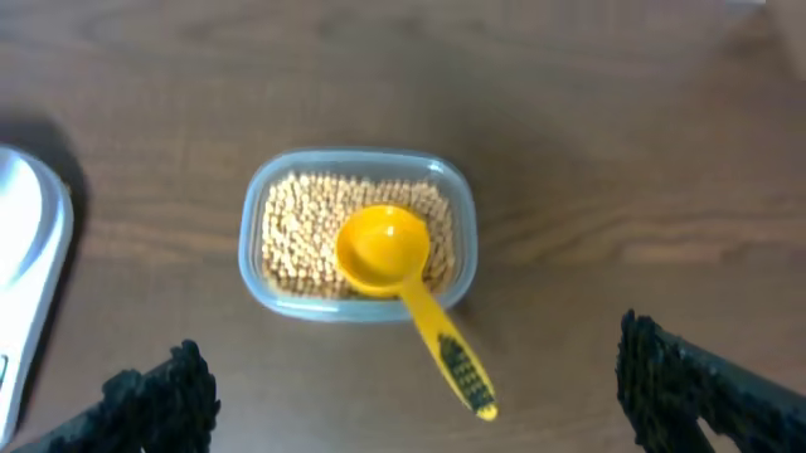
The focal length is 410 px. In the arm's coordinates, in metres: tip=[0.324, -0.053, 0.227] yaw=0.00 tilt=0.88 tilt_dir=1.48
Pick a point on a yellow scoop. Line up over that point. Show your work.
Yellow scoop: pixel (409, 290)
Where the gripper would land: (364, 404)
Error right in the image ≈ 0.024 m
Error up in the image ≈ 0.066 m
Image right, in the arm's axes = (cos(yaw), sin(yaw)) = (cos(0.00), sin(0.00)) = (1.000, 0.000)
Image up, in the arm's axes = (-sin(yaw), cos(yaw)) = (0.000, 1.000)
Move = error right * image right + error up * image up = 0.024 * (1.000, 0.000) + 0.066 * (0.000, 1.000) = (0.024, 0.066) m
New position = tip + move = (0.324, -0.053) + (0.024, 0.066) = (0.348, 0.013) m
Length of the move = sqrt(0.024^2 + 0.066^2) = 0.070 m
Lined up before the move (within 0.02 m)? 0.070 >= 0.02, so no
